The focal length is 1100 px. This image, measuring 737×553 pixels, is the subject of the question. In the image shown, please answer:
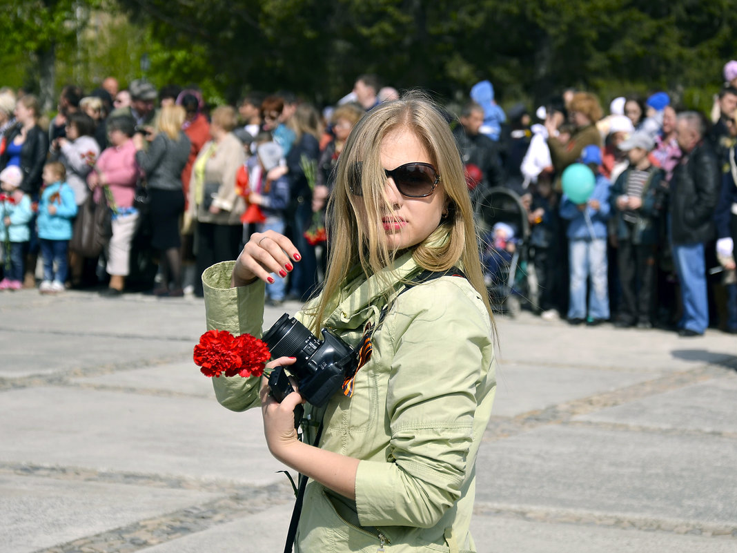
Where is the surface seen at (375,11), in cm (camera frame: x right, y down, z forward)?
(23, -830, 3437)

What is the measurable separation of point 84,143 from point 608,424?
7851 mm

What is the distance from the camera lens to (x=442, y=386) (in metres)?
2.04

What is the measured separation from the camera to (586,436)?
6.35 meters

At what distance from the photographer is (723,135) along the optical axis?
11018 millimetres

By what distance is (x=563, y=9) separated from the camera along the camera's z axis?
3258 cm

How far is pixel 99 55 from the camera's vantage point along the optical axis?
48.5 m

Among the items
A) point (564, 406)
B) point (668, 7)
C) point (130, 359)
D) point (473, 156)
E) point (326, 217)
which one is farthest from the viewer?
point (668, 7)

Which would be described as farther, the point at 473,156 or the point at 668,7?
the point at 668,7

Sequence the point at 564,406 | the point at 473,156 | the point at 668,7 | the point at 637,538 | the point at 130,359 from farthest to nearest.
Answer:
the point at 668,7 > the point at 473,156 > the point at 130,359 > the point at 564,406 > the point at 637,538

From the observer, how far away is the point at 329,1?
36.4m

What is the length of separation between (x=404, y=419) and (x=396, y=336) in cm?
17

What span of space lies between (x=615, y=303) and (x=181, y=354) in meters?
4.76

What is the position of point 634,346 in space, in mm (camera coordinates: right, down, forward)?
(2369, 627, 9770)

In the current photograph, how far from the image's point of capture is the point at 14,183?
40.9ft

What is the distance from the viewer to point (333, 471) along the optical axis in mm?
2094

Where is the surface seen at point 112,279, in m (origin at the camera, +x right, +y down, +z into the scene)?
(-2.91, 0.04, 12.50)

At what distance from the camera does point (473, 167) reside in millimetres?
11139

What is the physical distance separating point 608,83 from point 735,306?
27468 millimetres

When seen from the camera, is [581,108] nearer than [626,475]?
No

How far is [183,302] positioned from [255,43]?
2712 centimetres

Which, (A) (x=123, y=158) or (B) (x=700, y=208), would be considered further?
(A) (x=123, y=158)

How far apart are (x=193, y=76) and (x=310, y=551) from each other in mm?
43219
